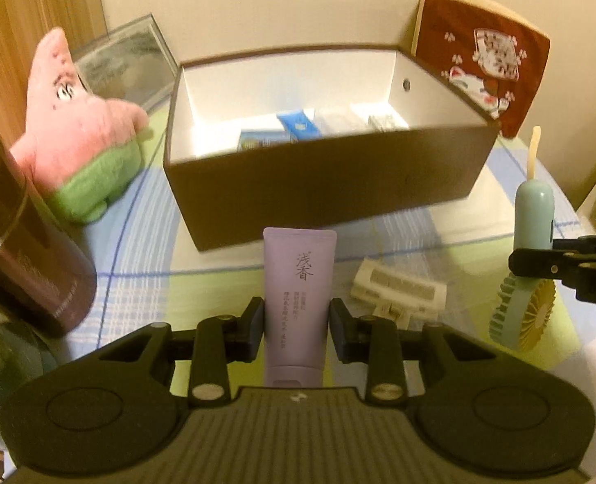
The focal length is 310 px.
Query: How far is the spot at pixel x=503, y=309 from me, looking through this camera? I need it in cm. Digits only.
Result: 18.0
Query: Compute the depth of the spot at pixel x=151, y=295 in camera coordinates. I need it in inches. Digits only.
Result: 10.9
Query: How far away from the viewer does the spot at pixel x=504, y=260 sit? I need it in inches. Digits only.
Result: 11.9
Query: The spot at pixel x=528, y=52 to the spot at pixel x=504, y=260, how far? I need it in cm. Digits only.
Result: 34.8
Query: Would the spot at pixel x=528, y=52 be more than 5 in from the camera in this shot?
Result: yes
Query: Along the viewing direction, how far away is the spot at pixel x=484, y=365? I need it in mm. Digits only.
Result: 63
